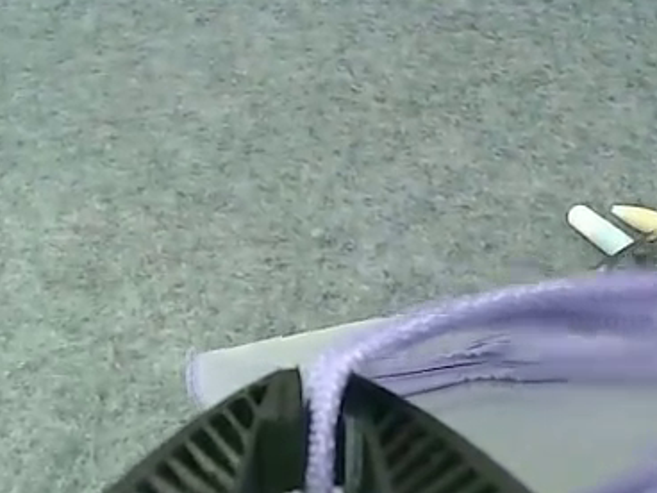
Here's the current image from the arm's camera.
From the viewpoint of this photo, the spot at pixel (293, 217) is 334mm away.
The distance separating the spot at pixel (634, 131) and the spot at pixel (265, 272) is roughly 181mm.
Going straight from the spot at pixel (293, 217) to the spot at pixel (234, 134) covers 48mm.
